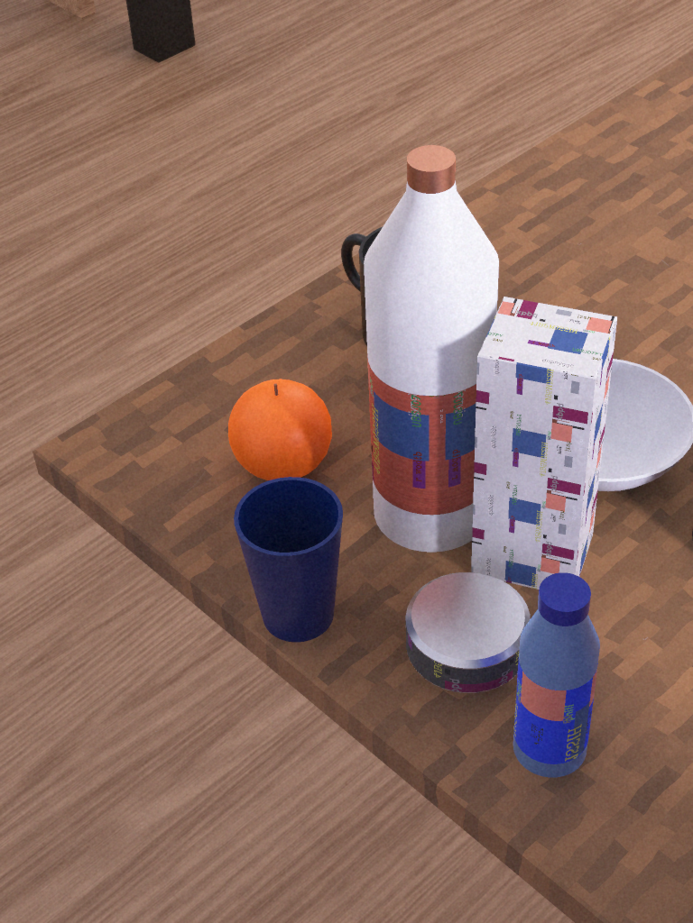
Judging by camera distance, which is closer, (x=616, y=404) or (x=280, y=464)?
(x=280, y=464)

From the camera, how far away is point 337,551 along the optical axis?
0.973 metres

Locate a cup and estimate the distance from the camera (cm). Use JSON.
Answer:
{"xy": [293, 576], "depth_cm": 95.6}

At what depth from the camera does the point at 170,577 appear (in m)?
1.090

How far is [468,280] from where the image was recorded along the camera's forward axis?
2.998 feet

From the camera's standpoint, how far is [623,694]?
0.974m

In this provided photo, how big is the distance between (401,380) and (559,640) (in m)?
0.216

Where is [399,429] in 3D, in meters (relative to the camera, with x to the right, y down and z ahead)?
(0.036, -0.022, 0.996)

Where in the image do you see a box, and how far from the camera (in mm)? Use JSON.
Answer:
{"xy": [539, 439], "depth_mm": 942}

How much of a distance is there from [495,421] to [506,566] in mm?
139

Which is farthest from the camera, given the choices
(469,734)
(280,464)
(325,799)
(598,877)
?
(325,799)

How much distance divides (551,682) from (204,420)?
438 mm

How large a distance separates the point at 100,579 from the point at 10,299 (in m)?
0.699

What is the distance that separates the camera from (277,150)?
2841 mm

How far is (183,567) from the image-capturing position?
1.073 metres

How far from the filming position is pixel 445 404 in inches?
38.27

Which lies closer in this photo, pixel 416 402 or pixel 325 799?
pixel 416 402

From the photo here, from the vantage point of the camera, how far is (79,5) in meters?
3.245

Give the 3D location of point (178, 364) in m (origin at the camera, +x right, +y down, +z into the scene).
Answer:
(-0.144, -0.083, 1.242)
